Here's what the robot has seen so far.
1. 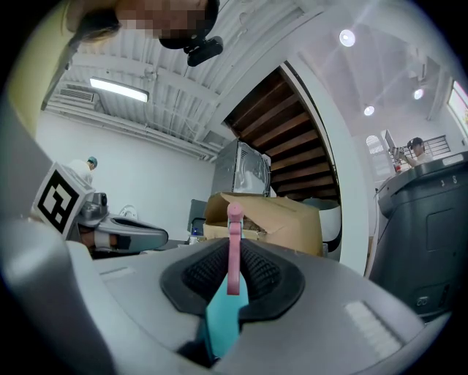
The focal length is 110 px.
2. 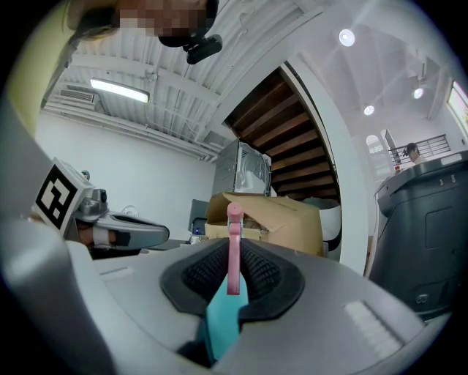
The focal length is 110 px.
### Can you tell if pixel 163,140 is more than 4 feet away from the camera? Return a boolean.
True

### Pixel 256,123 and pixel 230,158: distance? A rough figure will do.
Around 3 feet.

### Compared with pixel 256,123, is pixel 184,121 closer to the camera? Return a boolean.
False

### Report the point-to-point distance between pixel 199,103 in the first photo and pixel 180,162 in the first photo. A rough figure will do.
Around 5 feet.

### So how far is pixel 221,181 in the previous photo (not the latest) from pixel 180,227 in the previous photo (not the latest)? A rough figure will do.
Around 6 feet.

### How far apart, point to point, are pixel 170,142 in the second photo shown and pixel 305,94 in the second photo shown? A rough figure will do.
Around 9 feet.

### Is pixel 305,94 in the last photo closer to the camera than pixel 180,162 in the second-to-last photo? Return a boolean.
True

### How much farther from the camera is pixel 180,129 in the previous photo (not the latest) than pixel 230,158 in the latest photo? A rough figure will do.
3 feet.

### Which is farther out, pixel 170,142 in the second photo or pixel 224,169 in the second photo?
Pixel 170,142 in the second photo.

